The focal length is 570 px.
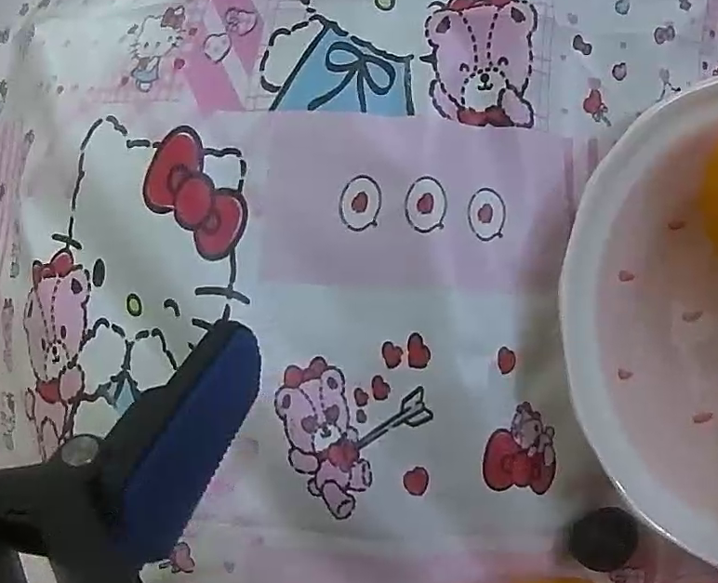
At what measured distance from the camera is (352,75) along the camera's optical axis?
7.98 inches

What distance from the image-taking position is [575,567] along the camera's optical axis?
0.583 ft

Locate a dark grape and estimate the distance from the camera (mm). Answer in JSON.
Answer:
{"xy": [602, 537], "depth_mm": 171}

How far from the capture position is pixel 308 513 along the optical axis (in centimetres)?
18.5

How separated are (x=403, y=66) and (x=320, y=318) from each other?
0.320 feet

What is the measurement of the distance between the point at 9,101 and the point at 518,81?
0.24 meters

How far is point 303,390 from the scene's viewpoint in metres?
0.19

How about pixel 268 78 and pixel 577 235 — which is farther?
pixel 268 78

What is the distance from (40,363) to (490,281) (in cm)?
17.2

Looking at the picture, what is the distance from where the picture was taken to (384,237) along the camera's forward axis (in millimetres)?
193

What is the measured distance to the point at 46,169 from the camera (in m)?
0.21

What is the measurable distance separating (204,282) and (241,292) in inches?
0.54

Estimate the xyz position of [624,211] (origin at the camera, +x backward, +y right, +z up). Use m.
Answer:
(-0.185, 0.093, 0.026)

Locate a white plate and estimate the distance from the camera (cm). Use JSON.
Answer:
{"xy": [578, 277], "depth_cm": 17.8}

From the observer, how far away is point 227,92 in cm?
20.3

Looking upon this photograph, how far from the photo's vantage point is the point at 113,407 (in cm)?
18.8

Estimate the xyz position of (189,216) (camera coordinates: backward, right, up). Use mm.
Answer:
(-195, -60, 24)

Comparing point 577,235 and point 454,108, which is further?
point 454,108
